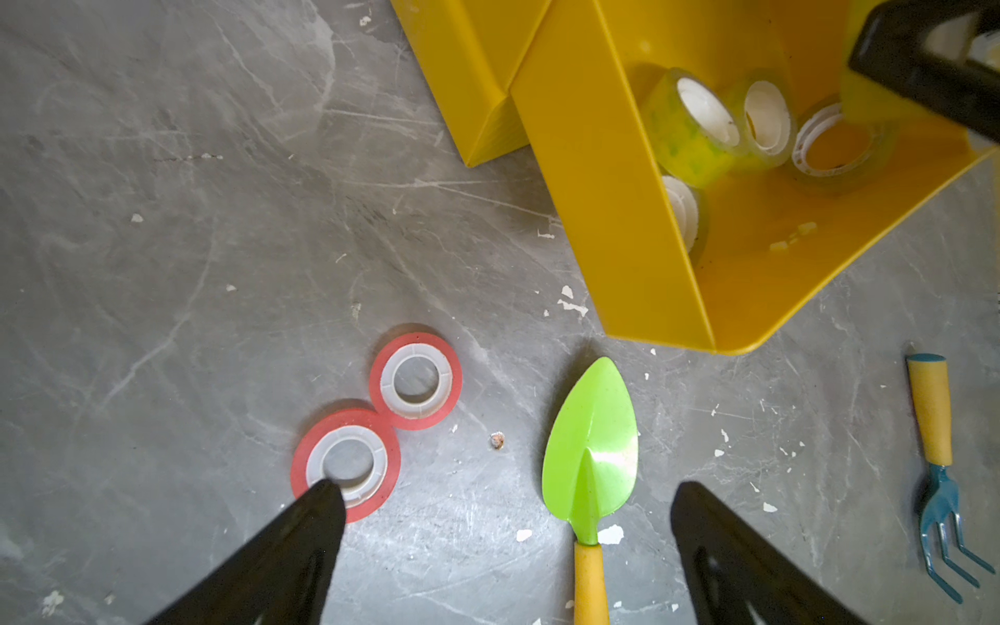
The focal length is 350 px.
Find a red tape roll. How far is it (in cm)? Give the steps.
Location: (408, 415)
Edges: (370, 381), (462, 381)
Apparent size = 462 - 370 = 92 px
Real size ~ 5.2 cm
Distance = focal length * real size / apparent size = 350 * 5.2 / 92 = 19.8 cm
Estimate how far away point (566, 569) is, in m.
0.230
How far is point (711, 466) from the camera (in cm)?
27.4
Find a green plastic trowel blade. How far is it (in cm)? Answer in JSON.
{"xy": [591, 452], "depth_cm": 23.9}
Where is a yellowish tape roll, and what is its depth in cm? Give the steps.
Location: (758, 100)
Edges: (756, 70), (767, 168)
Apparent size = sqrt((767 - 756)**2 + (168 - 70)**2) = 99 px
Real size ~ 5.0 cm
Distance = focal length * real size / apparent size = 350 * 5.0 / 99 = 17.7 cm
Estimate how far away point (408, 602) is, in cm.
19.9
